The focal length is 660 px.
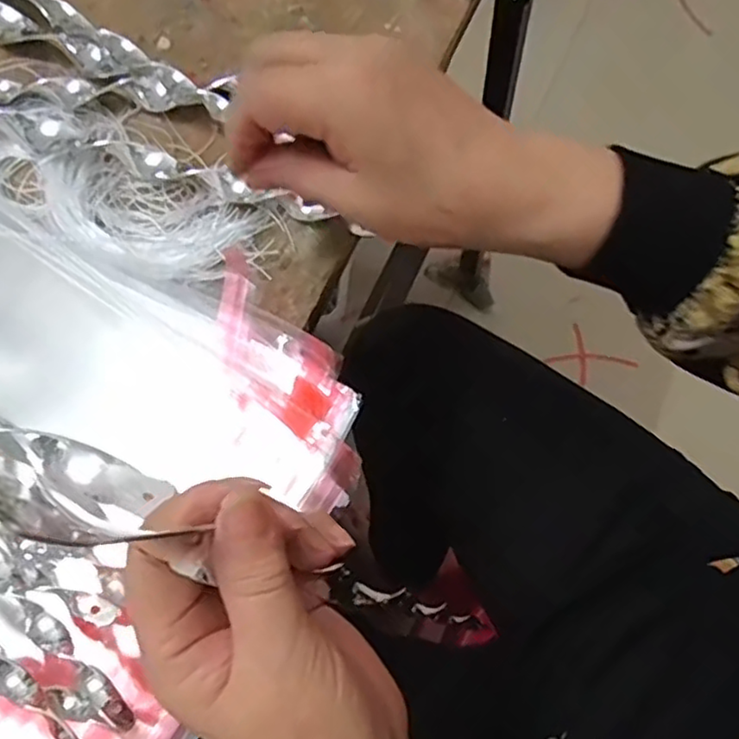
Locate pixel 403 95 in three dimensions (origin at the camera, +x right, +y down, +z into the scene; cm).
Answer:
(1.3, -10.1, 25.8)

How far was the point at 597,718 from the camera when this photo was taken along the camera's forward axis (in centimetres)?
29.5

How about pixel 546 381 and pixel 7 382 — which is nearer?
pixel 7 382

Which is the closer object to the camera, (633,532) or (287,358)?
(287,358)

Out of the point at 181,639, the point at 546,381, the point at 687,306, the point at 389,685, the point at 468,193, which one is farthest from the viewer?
the point at 546,381

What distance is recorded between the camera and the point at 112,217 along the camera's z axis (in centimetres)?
36.7

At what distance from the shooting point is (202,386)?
31.5 centimetres

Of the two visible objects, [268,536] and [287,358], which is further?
[287,358]

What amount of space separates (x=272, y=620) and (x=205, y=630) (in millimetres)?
24

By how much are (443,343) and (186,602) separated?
345mm

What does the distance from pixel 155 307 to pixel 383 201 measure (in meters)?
0.14

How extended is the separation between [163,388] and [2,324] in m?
0.09

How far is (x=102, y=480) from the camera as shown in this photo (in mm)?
298

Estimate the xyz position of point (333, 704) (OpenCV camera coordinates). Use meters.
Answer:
(-0.011, 0.102, 0.188)

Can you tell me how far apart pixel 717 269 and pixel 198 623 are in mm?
245

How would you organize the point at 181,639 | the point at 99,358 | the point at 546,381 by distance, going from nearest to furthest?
the point at 181,639, the point at 99,358, the point at 546,381

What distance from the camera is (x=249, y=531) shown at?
7.57 inches

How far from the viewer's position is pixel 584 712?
0.30 m

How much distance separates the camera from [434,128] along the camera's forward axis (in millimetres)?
260

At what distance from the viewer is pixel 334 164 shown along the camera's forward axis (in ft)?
0.90

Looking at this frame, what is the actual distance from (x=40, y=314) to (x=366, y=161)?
18.7cm

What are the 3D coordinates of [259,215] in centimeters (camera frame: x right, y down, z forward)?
(-5.9, -8.0, 36.5)

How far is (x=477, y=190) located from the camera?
264 mm
